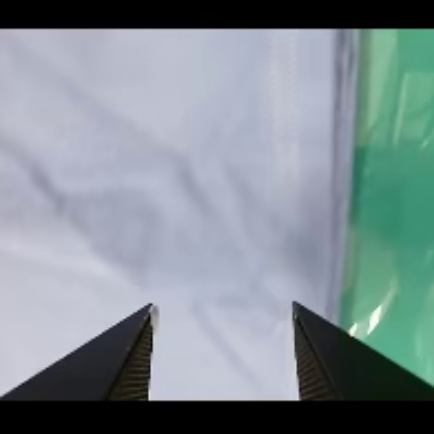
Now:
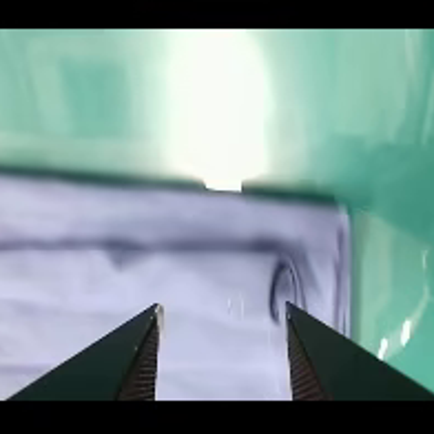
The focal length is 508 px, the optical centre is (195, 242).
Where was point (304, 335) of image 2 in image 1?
on the gripper
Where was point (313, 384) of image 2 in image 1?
on the gripper
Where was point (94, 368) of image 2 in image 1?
on the gripper
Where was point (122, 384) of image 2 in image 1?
on the gripper
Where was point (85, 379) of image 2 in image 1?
on the gripper
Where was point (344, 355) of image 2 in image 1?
on the gripper
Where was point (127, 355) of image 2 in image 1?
on the gripper
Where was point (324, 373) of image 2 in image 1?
on the gripper
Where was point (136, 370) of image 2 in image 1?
on the gripper
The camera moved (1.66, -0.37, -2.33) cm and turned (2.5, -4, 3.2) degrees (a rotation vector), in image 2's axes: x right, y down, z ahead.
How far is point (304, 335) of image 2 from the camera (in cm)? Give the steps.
In image 1: it moves with the camera, so can't triangulate
Depth by eye ≈ 15.0 cm
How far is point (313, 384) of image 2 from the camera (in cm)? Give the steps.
In image 1: it moves with the camera, so can't triangulate
Depth by eye ≈ 14.4 cm
